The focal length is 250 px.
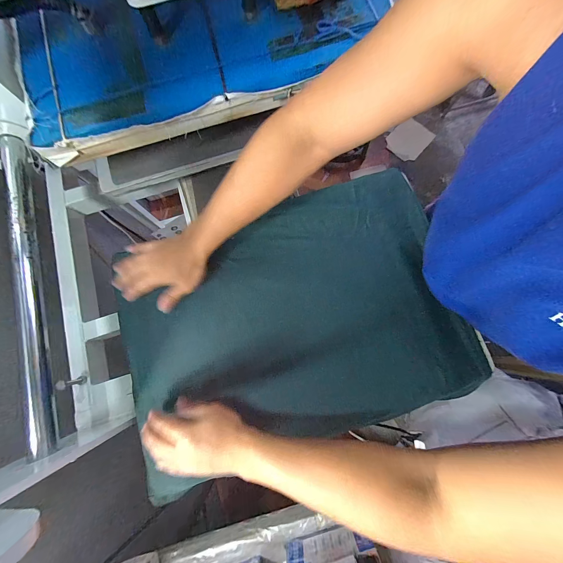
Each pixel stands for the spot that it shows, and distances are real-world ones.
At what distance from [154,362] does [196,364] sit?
81 millimetres

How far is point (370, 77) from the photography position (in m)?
0.222

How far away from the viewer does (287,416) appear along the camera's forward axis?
38.2 centimetres

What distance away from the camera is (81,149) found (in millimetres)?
390

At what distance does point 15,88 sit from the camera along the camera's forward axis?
0.393 meters

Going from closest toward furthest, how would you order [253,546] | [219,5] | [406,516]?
[406,516]
[219,5]
[253,546]

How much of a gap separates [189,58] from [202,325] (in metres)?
0.426

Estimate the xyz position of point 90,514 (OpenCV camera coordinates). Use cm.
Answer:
(-44.1, 53.8, 56.9)

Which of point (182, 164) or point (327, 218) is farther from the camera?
point (182, 164)

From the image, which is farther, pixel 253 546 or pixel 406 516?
pixel 253 546

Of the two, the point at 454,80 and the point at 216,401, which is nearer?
the point at 454,80

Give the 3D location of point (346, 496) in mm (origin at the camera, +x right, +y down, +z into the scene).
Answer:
(68, 224, 256)

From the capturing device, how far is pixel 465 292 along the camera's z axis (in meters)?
0.325

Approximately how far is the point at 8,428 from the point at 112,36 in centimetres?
71.7

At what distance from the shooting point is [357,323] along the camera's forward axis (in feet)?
1.424

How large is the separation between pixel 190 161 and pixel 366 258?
0.404 metres

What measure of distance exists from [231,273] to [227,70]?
319mm

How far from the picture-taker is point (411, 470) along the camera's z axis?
248 millimetres

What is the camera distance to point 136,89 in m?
0.382

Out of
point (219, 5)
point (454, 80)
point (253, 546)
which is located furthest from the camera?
point (253, 546)

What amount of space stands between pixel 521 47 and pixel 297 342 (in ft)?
1.276

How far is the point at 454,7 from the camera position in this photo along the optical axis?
16.0 centimetres

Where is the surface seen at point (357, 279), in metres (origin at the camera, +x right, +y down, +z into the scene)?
(0.135, -0.003, 0.439)
